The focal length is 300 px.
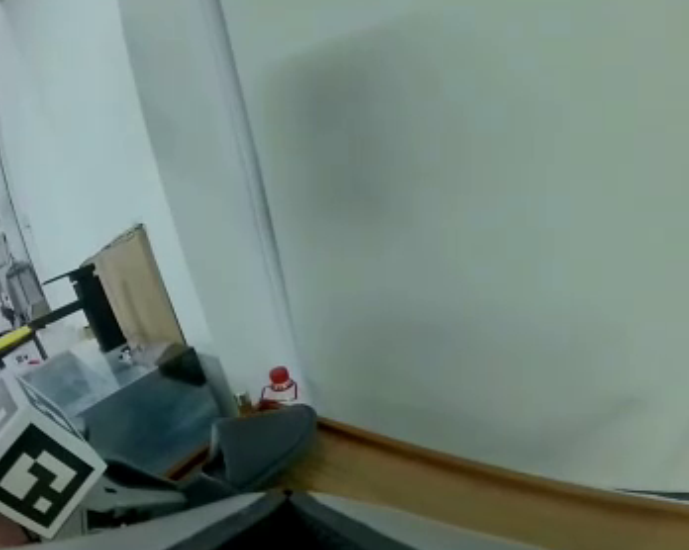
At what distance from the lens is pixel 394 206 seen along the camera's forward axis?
0.41 m

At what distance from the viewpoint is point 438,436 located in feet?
1.44

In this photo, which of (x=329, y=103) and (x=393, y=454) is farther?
(x=329, y=103)

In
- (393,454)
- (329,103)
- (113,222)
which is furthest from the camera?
(113,222)

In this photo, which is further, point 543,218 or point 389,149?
point 389,149

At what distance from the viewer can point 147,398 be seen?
1.054 feet

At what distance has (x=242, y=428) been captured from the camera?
0.30 metres

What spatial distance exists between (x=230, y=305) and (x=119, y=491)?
328 mm

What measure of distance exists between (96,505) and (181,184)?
0.41 metres

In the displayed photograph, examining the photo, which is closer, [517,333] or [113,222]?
[517,333]

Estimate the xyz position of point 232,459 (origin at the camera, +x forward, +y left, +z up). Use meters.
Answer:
(0.265, 0.117, -0.197)

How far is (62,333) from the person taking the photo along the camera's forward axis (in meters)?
1.05

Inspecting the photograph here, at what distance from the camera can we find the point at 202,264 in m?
0.42

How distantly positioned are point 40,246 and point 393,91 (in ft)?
6.32

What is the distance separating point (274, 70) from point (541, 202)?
0.40 m

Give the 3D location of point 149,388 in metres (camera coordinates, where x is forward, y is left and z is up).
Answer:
(0.326, 0.259, -0.144)

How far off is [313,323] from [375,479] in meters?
0.29

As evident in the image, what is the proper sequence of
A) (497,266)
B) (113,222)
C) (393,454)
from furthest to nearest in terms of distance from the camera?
(113,222)
(497,266)
(393,454)

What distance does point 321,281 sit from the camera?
1.605 feet

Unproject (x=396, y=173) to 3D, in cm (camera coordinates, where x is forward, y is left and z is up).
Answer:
(39.3, -6.8, 13.0)

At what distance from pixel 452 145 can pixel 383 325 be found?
0.851ft

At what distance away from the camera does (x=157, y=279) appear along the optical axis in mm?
450

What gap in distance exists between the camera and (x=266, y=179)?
1.604ft
